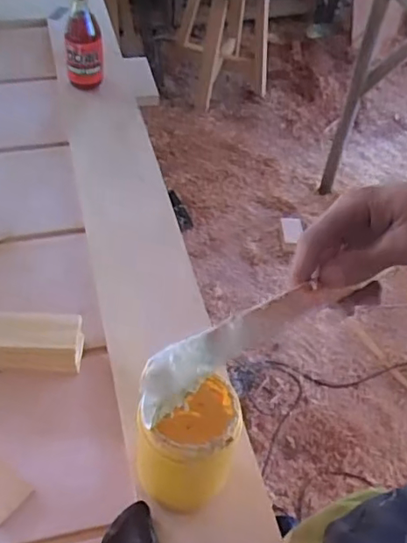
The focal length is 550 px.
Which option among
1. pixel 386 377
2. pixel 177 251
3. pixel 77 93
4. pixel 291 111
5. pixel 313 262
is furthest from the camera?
pixel 291 111

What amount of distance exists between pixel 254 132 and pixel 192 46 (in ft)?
1.87

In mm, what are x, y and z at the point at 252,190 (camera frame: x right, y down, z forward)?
(188, -313, 2181)

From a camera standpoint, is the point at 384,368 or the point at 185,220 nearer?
the point at 384,368

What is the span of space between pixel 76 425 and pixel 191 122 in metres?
2.00

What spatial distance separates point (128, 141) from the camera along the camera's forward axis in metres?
0.96

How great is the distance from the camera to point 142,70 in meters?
1.19

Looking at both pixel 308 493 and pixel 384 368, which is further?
pixel 384 368

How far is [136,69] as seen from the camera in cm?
117.6

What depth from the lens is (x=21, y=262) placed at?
0.78 metres

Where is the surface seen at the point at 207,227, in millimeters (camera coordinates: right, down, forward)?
(11, -161, 2036)

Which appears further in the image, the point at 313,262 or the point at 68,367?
the point at 68,367

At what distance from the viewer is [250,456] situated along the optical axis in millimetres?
592

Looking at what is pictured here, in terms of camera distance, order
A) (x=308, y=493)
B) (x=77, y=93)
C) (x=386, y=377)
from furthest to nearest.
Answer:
(x=386, y=377), (x=308, y=493), (x=77, y=93)

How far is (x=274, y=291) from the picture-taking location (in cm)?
186.4

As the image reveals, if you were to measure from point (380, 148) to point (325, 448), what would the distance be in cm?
145.2

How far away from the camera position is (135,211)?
81.9cm

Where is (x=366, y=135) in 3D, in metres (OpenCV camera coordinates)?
(0.709, -0.594, 2.508)

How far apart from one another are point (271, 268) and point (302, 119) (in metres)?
1.02

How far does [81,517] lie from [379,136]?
230.8 centimetres

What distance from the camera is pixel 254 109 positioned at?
2649mm

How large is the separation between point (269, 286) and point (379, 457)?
0.63 meters

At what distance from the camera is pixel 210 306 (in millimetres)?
1782
